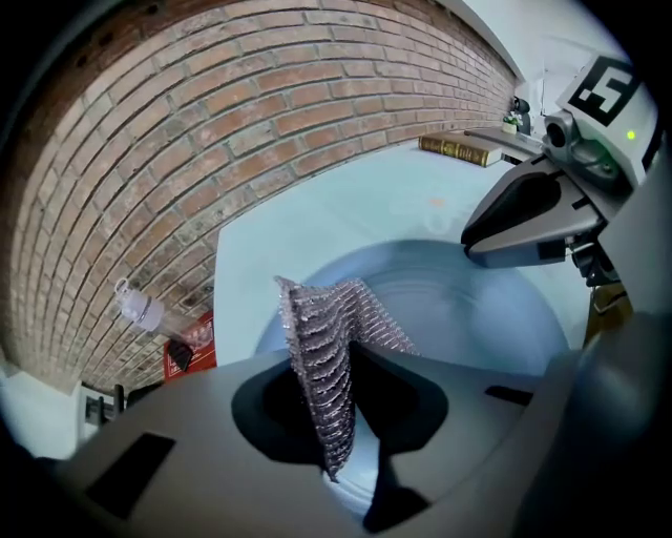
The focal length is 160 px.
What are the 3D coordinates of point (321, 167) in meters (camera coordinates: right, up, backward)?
(-0.038, 0.294, -0.429)

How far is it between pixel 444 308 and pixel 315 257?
0.158m

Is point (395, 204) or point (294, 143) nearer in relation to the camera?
point (395, 204)

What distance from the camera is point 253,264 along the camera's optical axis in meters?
0.237

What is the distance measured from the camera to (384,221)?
22.3 centimetres

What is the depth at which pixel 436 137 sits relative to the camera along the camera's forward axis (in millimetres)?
356

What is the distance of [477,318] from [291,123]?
515mm

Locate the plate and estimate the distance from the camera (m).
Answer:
[463,304], 0.116 m

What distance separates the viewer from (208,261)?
408 millimetres

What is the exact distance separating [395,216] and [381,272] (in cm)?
11.9

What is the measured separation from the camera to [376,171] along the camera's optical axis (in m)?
0.349

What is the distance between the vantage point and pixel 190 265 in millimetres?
382

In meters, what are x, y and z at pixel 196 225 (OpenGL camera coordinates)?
(-0.366, 0.109, -0.339)

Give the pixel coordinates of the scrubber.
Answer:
[321,357]

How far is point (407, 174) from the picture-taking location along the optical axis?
307 mm

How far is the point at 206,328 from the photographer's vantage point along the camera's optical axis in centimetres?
43.1

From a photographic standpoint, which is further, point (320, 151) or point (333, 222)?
point (320, 151)

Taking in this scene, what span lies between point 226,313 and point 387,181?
1.233 feet

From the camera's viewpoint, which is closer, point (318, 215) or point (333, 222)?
point (333, 222)
